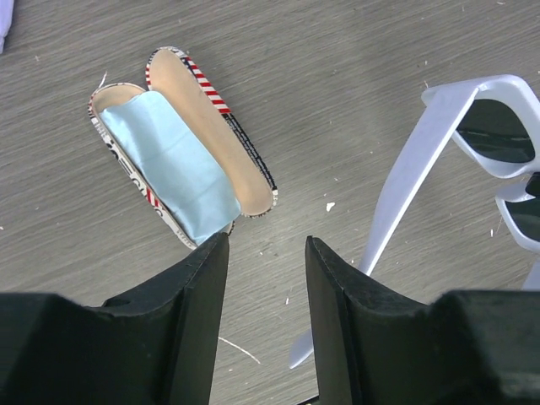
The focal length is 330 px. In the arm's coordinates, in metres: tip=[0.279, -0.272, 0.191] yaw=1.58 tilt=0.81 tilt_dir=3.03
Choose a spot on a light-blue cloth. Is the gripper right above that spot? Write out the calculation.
Light-blue cloth: pixel (184, 175)
Going straight down, the gripper lands at: (245, 209)
Offset right in the image ≈ -0.055 m
Offset up in the image ≈ 0.031 m
Image right, in the arm's axes = (cos(yaw), sin(yaw)) = (cos(1.58), sin(1.58)) = (-0.009, 1.000)
Image up, in the arm's axes = (-sin(yaw), cos(yaw)) = (-1.000, -0.009)
Move = offset right × image right + offset up × image up = -0.055 × (-0.009, 1.000) + 0.031 × (-1.000, -0.009) = (-0.031, -0.055) m
Target = tip + move = (0.279, -0.272) + (-0.031, -0.055) = (0.248, -0.327) m
Length of the move = √((-0.031)² + (-0.055)²) = 0.063 m
Lined up (within 0.02 m)? 0.063 ≥ 0.02, so no
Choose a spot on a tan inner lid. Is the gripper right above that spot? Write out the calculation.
Tan inner lid: pixel (171, 79)
Going straight down, the gripper lands at: (245, 209)
Offset right in the image ≈ -0.063 m
Offset up in the image ≈ 0.110 m
Image right, in the arm's axes = (cos(yaw), sin(yaw)) = (cos(1.58), sin(1.58)) = (-0.009, 1.000)
Image up, in the arm's axes = (-sin(yaw), cos(yaw)) = (-1.000, -0.009)
Move = offset right × image right + offset up × image up = -0.063 × (-0.009, 1.000) + 0.110 × (-1.000, -0.009) = (-0.109, -0.064) m
Target = tip + move = (0.279, -0.272) + (-0.109, -0.064) = (0.170, -0.336) m
Length of the move = √((-0.109)² + (-0.064)²) = 0.126 m
Lined up (within 0.02 m)? 0.126 ≥ 0.02, so no
